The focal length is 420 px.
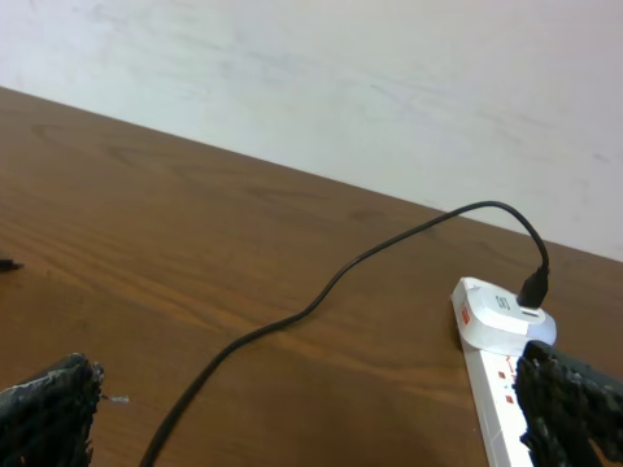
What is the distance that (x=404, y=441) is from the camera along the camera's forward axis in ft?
0.92

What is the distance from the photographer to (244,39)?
1.820ft

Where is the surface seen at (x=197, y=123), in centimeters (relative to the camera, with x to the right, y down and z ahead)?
(-16.9, -16.3, 61.9)

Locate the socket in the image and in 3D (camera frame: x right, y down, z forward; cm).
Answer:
(504, 376), at (14.2, 10.6, 31.6)

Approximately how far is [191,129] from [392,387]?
1.562ft

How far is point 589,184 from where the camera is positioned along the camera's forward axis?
0.58 m

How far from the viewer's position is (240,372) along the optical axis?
294mm

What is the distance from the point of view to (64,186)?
1.456 ft

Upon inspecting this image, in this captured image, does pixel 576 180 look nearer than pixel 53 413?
No

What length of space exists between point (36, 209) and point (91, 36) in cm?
31.9

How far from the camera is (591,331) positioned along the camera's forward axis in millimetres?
437

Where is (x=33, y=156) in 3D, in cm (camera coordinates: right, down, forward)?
(-33.0, -9.2, 48.2)

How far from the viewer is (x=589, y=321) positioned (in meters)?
0.45

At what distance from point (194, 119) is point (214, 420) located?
0.47m

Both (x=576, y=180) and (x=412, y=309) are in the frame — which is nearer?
(x=412, y=309)

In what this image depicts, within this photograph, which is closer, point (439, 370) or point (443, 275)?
point (439, 370)

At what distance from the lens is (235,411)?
0.878 ft

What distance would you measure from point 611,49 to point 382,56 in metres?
0.26
